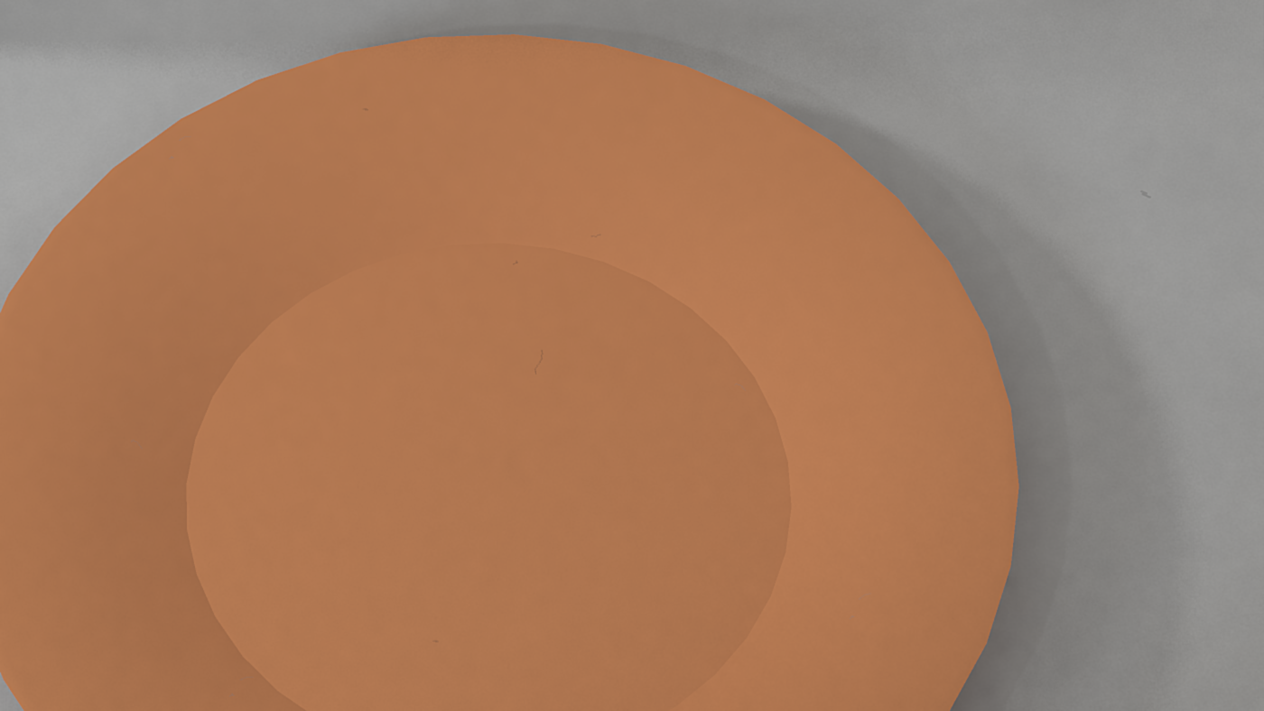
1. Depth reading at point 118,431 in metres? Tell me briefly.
The camera is 1.3 m from point 118,431.
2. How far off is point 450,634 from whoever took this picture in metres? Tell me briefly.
Point 450,634 sits about 1.3 m away.
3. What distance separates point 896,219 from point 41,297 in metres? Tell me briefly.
It comes to 0.2 m.
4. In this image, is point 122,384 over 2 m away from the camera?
No
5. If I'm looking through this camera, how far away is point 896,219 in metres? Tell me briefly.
Roughly 1.3 m.
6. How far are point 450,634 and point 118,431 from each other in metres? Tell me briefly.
0.1 m or so.
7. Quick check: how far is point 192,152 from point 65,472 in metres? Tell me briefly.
Looks like 0.1 m.
